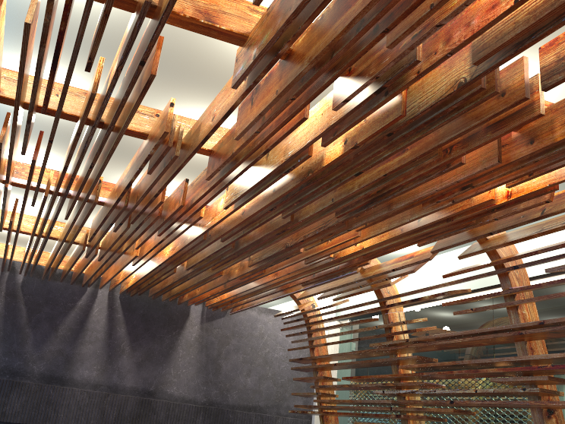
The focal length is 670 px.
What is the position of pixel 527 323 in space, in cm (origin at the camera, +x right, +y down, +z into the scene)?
(160, 72, 450)

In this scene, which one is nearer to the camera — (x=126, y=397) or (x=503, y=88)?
(x=503, y=88)

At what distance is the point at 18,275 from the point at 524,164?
260 inches

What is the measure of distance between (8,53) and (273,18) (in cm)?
240

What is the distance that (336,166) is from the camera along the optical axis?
12.3 ft

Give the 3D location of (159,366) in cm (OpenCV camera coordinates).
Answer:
(-155, 193, 863)

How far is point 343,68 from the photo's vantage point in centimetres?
270

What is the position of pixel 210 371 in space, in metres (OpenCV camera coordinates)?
(-0.93, 2.04, 8.88)

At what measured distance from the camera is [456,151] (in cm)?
343

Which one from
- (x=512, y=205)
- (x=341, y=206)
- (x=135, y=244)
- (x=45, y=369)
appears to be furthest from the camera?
(x=45, y=369)

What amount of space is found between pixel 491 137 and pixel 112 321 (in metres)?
6.43

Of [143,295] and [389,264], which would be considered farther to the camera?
[143,295]

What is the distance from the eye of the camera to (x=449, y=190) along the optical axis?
392 centimetres

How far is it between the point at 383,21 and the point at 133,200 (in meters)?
3.05

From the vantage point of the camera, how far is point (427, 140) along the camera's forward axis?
343 cm

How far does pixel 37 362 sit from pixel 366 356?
13.1 ft

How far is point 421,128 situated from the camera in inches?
128

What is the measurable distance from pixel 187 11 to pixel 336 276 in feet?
13.1

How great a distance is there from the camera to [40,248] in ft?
22.7

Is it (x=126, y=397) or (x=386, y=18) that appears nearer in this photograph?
(x=386, y=18)

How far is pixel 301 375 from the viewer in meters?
9.36

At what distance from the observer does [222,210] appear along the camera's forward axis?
4.95 metres

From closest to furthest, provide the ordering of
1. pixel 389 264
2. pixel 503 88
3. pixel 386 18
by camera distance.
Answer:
pixel 386 18 < pixel 503 88 < pixel 389 264
